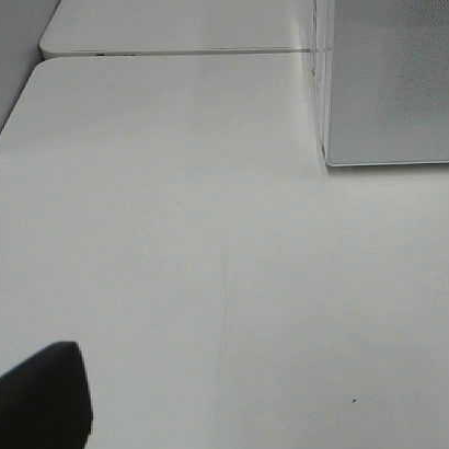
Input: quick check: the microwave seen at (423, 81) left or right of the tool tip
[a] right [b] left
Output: a
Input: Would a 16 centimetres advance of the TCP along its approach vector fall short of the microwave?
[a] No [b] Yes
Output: b
